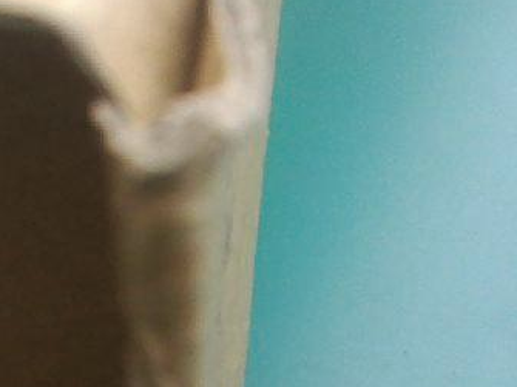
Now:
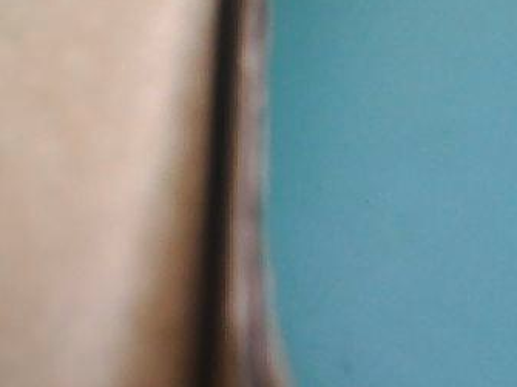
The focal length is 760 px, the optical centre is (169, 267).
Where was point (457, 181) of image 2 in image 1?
out of view
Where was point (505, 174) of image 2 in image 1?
out of view
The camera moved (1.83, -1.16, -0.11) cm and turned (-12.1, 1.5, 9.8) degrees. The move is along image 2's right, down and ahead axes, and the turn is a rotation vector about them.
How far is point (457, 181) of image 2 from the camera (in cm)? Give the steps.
Same point in image 1: out of view, so can't triangulate
Estimated depth: about 24.1 cm
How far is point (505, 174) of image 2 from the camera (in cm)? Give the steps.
Same point in image 1: out of view, so can't triangulate
Estimated depth: about 23.9 cm
